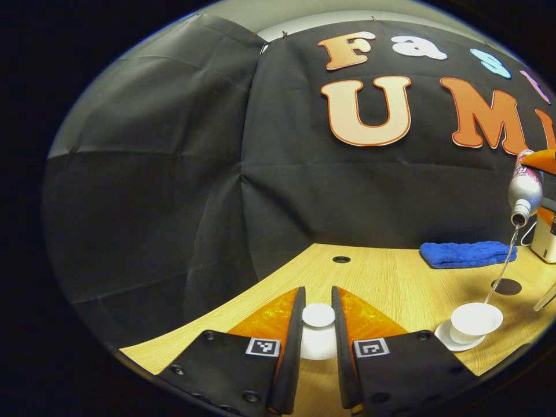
How far is the small white round teacup lid located at (318, 315) from where the picture was taken?
(1) 0.095 m (2) 0.045 m

1

Checking: how far is the spot at (398, 249) from my camera right now?
(1) 0.549 m (2) 0.924 m (3) 1.556 m (4) 0.326 m

1

Would you say the spot at (362, 262) or the spot at (292, 138) is farther from the camera?
(1) the spot at (292, 138) (2) the spot at (362, 262)

1

At what distance from the camera does the spot at (205, 279) appear?
(1) 0.147 m (2) 0.524 m (3) 0.224 m (4) 0.343 m

2

The spot at (395, 311) or the spot at (274, 291), which one's closer?
(1) the spot at (395, 311) (2) the spot at (274, 291)

1

